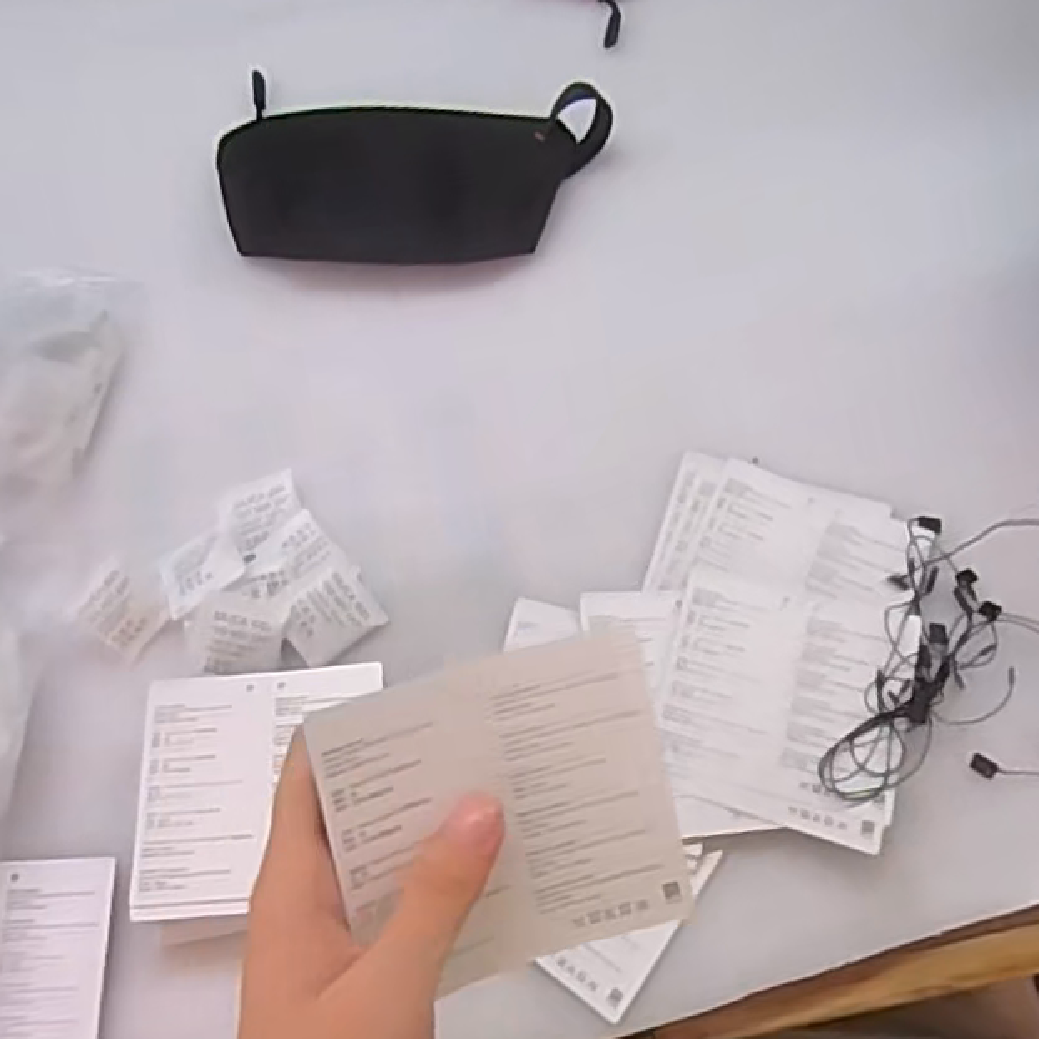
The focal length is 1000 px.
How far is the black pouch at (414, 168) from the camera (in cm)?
53.1
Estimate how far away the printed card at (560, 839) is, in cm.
28.4
